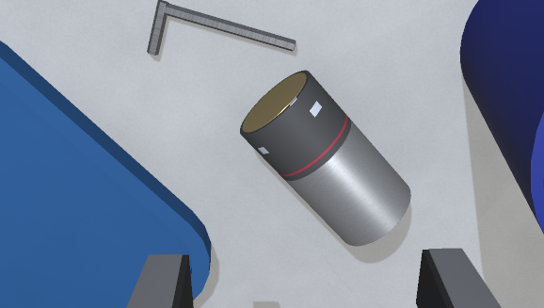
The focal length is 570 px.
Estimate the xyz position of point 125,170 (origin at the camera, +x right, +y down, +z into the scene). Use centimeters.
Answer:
(-5.6, 0.6, 21.9)

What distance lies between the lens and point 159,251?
0.244 metres

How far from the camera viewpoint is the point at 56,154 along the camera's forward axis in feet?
0.735

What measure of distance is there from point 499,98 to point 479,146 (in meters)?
0.076

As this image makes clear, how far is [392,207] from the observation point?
20.6 cm

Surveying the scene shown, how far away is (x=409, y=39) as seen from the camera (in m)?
0.211

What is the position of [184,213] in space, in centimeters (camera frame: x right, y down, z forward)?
(-3.6, 2.4, 23.2)

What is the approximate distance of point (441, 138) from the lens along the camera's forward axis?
9.01 inches

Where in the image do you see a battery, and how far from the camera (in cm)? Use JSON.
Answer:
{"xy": [327, 159], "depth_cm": 19.5}

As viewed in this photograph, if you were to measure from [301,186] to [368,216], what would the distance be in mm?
26

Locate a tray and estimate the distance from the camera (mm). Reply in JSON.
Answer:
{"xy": [5, 210], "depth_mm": 234}

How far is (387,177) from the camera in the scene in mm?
207

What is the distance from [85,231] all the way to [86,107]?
0.177ft

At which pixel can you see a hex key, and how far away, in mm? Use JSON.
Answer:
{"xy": [210, 23], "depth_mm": 203}

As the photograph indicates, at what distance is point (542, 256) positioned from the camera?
0.254 metres

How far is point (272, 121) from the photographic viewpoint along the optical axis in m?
0.188
